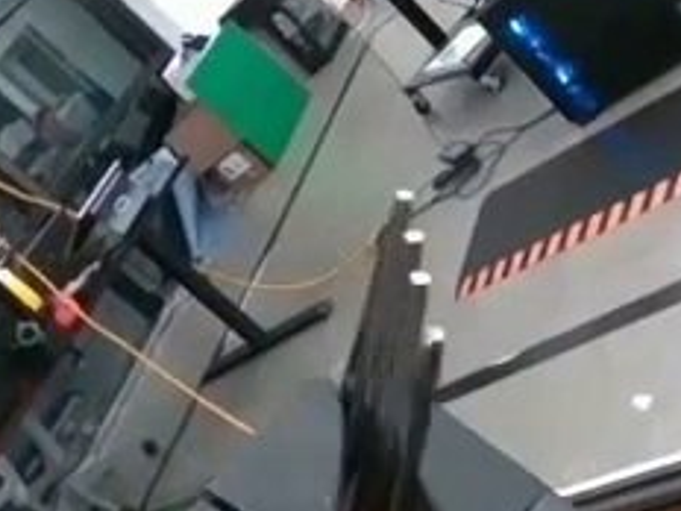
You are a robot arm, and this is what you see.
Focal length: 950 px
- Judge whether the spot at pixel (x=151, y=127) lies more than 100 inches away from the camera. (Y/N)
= Y
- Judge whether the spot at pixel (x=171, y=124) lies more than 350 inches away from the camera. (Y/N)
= N
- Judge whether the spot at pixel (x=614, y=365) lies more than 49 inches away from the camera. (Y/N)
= Y
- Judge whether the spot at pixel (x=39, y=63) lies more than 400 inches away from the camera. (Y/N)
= N
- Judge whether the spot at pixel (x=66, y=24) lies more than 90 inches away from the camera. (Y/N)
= Y
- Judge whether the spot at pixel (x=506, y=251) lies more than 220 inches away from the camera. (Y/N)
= N
